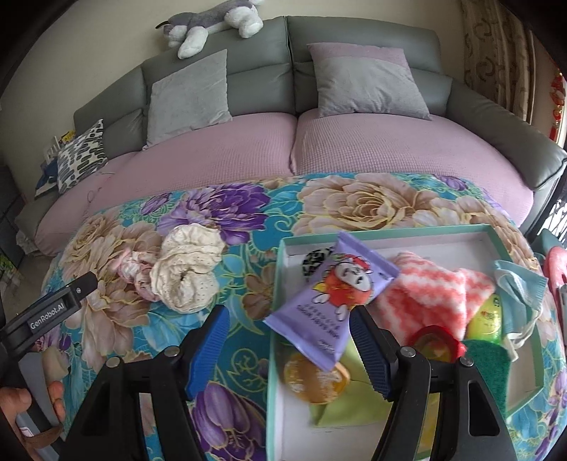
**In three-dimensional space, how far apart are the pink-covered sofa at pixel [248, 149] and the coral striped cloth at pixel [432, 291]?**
49.8 cm.

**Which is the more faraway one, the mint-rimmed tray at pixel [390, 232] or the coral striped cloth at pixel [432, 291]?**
The mint-rimmed tray.

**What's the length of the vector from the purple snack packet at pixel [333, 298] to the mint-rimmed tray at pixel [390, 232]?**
11.8 cm.

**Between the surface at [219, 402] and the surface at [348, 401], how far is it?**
12.0 cm.

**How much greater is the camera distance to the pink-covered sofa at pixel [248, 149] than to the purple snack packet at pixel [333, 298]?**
33.4 cm.

